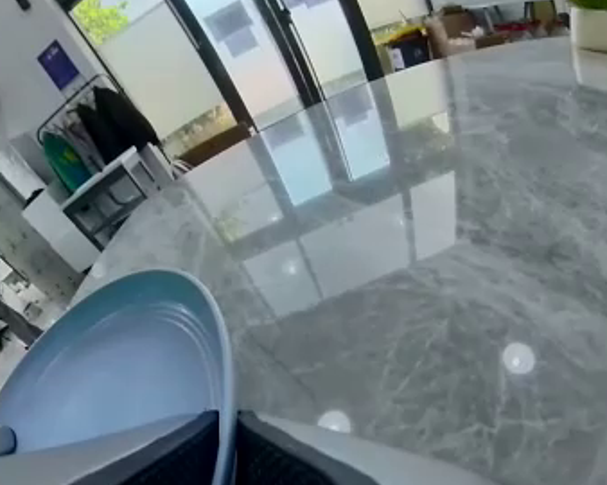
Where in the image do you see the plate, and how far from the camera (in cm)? x=106, y=363, 13.5cm
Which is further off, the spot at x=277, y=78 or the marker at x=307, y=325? not in this picture
